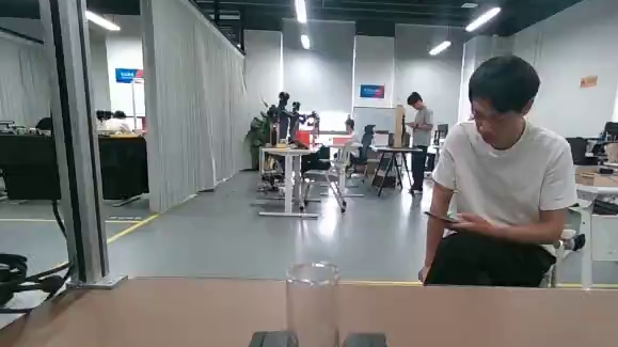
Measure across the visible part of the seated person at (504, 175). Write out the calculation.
True size: about 45.5 cm
Edge pixels: (436, 166), (574, 185)
Apparent size = sqrt((574 - 436)^2 + (185 - 166)^2) = 139 px
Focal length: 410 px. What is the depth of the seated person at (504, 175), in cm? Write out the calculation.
Depth = focal length * true size / apparent size = 410 * 45.5 / 139 = 134.2 cm
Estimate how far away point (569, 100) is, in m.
5.709
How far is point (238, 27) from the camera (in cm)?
652.7
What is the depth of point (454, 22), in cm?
627.9
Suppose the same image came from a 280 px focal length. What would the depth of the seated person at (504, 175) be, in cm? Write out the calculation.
Depth = focal length * true size / apparent size = 280 * 45.5 / 139 = 91.7 cm
